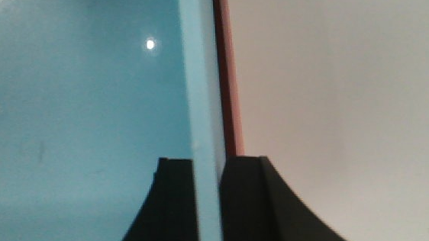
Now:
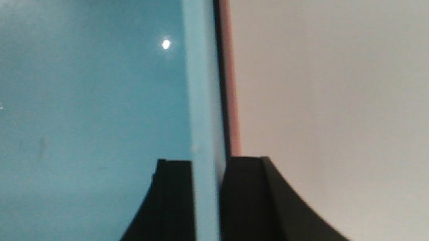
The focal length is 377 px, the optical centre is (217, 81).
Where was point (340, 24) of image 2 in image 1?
[336, 16]
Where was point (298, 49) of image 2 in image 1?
[299, 41]
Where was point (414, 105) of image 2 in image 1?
[408, 87]
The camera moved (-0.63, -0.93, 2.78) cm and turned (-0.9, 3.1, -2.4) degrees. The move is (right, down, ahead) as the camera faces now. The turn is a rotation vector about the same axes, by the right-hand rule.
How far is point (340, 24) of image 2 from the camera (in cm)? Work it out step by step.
In image 1: (336, 16)
Lens distortion: small
Corrected for the turn = (336, 16) rotated by (0.9, -3.1, 2.4) degrees = (317, 16)
Disparity in x = 317 - 340 = -23 px
Pixels from centre = 317 - 217 = 100 px
Depth = (focal length · move right - pixels from centre · move ahead) / disparity = (377 · (-0.63) - 100 · 2.78) / (-23) = (-237.51 - 278) / (-23) = -515.51 / (-23) = 22.4 cm
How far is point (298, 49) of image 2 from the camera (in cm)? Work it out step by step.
In image 1: (299, 41)
Lens distortion: small
Corrected for the turn = (299, 41) rotated by (0.9, -3.1, 2.4) degrees = (280, 38)
Disparity in x = 280 - 298 = -18 px
Pixels from centre = 280 - 217 = 63 px
Depth = (focal length · move right - pixels from centre · move ahead) / disparity = (377 · (-0.63) - 63 · 2.78) / (-18) = (-237.51 - 175.14) / (-18) = -412.65 / (-18) = 22.9 cm
